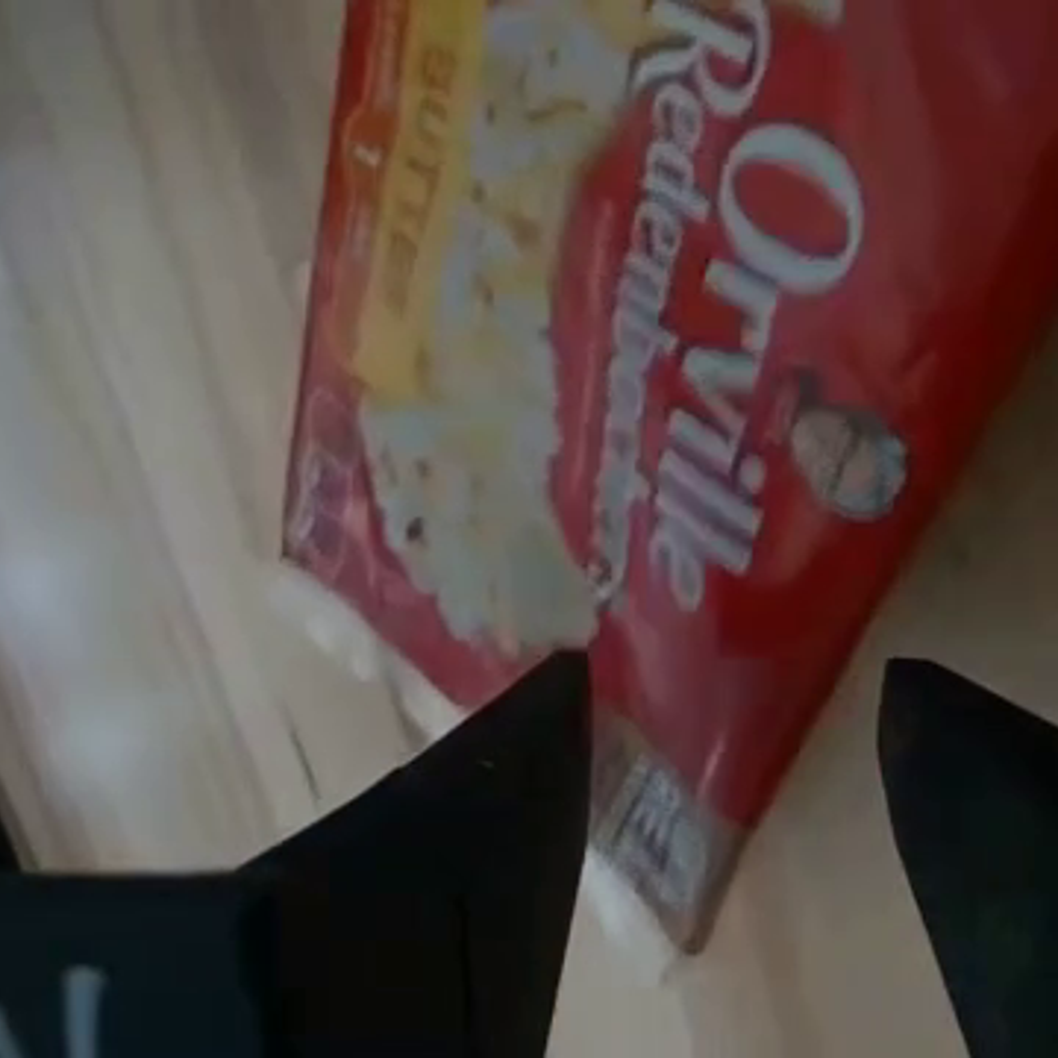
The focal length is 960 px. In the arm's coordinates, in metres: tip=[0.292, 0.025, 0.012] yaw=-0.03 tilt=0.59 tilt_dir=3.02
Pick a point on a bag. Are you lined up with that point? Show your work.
Bag: pixel (603, 386)
Where the gripper would land: (753, 704)
Gap right in the image ≈ -0.018 m
Gap up in the image ≈ 0.035 m
Image right, in the arm's axes = (cos(yaw), sin(yaw)) = (cos(-0.03), sin(-0.03)) = (1.000, -0.030)
Image up, in the arm's axes = (-sin(yaw), cos(yaw)) = (0.030, 1.000)
Move = gap right × image right + gap up × image up = -0.018 × (1.000, -0.030) + 0.035 × (0.030, 1.000) = (-0.017, 0.036) m
Goal = tip + move = (0.292, 0.025) + (-0.017, 0.036) = (0.275, 0.061) m
Distance to move = √((-0.017)² + 0.036²) = 0.040 m
Lined up (within 0.02 m)? 0.040 ≥ 0.02, so no
